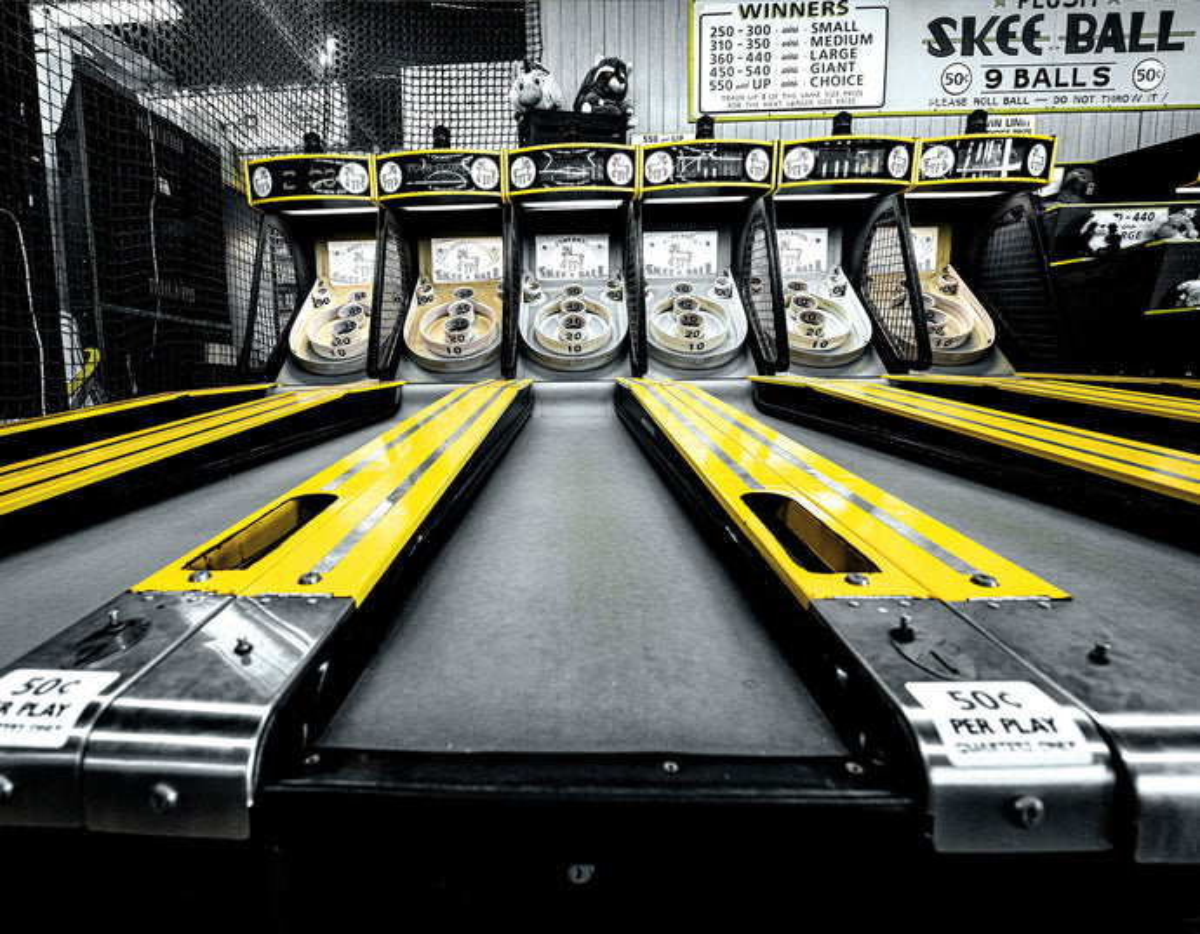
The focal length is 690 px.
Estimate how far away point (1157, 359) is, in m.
3.542
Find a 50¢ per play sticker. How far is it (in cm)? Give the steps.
Location: (1000, 724)
Edge pixels: (908, 691), (1087, 747)
Size in pixels = sqrt((1087 - 908)**2 + (747 - 691)**2) = 188 px
Physical size ~ 19.5 cm
Distance from the camera = focal length * physical size / size in pixels = 690 * 19.5 / 188 = 71.6 cm
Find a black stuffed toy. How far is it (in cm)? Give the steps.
Location: (606, 89)
Edge pixels: (604, 56), (607, 112)
Size in pixels = sqrt((607 - 604)**2 + (112 - 56)**2) = 56 px
Physical size ~ 35.9 cm
Distance from the camera = focal length * physical size / size in pixels = 690 * 35.9 / 56 = 442.3 cm
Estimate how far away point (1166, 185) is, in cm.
518.5
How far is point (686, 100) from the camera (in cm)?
564.4
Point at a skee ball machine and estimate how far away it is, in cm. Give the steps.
Location: (837, 240)
Edge pixels: (835, 127), (847, 374)
Size in pixels = sqrt((847 - 835)**2 + (374 - 127)**2) = 247 px
Physical size ~ 137.2 cm
Distance from the camera = focal length * physical size / size in pixels = 690 * 137.2 / 247 = 383.3 cm
